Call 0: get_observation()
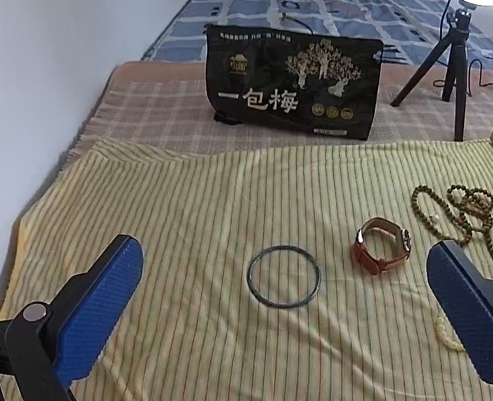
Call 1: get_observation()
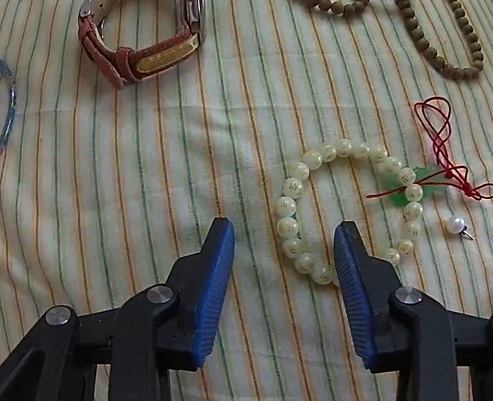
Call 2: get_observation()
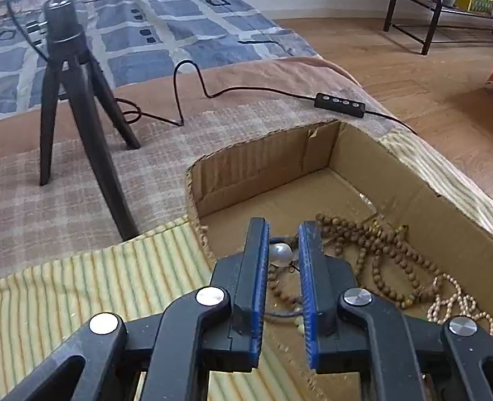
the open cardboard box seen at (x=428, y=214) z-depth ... 10.4 inches
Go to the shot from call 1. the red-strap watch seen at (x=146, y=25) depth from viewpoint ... 5.5 inches
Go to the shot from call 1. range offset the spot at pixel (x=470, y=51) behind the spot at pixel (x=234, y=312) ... 1.2 inches
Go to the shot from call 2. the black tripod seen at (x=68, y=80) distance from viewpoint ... 8.6 inches
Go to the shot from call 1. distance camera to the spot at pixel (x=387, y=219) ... 5.2 inches
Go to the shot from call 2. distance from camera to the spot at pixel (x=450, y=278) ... 10.0 inches
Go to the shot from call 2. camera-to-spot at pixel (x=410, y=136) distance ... 15.5 inches
